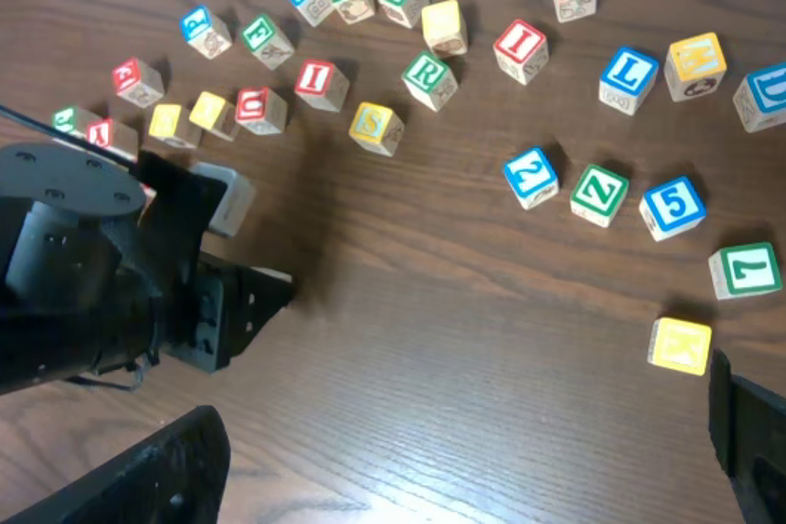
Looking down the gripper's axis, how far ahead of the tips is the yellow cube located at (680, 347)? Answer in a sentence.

The remaining forward travel before the fingers are even with the yellow cube located at (680, 347) is 17.7 centimetres.

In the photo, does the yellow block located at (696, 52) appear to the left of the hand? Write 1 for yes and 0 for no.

0

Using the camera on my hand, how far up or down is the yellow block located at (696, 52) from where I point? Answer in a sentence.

Seen from the wrist camera, the yellow block located at (696, 52) sits off the gripper axis vertically, at 6.2 centimetres up.

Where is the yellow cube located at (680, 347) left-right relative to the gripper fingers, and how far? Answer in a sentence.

The side-to-side move that centers the gripper on the yellow cube located at (680, 347) is 14.0 centimetres right.

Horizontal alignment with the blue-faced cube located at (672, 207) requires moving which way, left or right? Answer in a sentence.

In this image, the blue-faced cube located at (672, 207) sits on the gripper's right.

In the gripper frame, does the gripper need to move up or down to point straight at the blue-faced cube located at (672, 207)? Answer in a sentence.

In the tool frame, the vertical direction toward the blue-faced cube located at (672, 207) is down.

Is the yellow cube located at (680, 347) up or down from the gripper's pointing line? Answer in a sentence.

For pointing at the yellow cube located at (680, 347), the required vertical shift in gripper coordinates is down.

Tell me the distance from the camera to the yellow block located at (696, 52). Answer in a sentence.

The yellow block located at (696, 52) has a depth from the camera of 32.7 centimetres.

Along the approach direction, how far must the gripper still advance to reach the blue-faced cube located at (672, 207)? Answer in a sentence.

Counting only the direction the gripper points, the blue-faced cube located at (672, 207) is ahead of the jaw tips by 22.6 centimetres.

